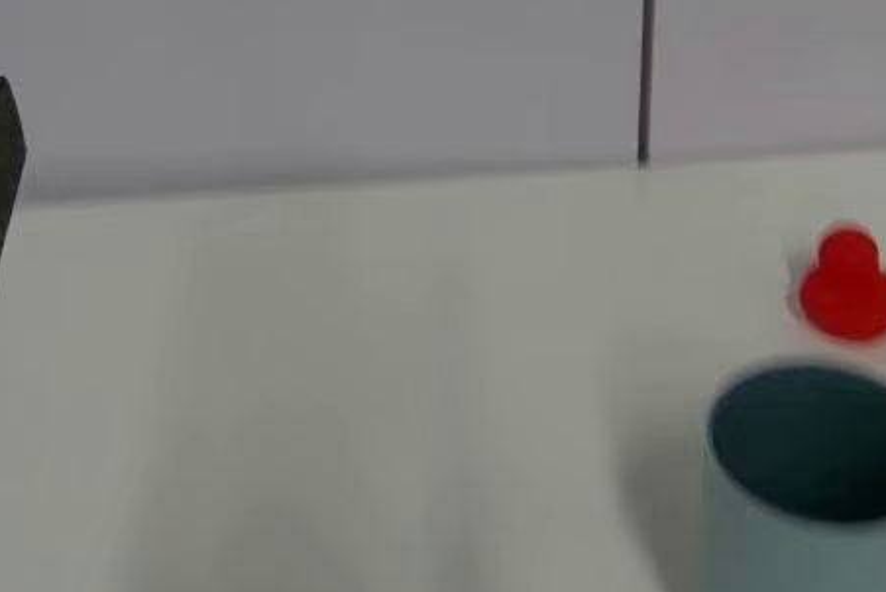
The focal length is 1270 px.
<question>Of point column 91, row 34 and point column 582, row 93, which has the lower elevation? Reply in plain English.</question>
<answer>It's point column 582, row 93.</answer>
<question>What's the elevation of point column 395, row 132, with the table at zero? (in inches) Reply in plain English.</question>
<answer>Its height is 1.1in.</answer>
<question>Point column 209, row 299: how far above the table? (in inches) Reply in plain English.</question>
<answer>It's 0.0in up.</answer>
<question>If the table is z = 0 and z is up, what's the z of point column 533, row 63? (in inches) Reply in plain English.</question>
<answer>Its height is 2.6in.</answer>
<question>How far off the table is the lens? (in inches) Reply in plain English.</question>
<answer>The camera is at 15.9in.</answer>
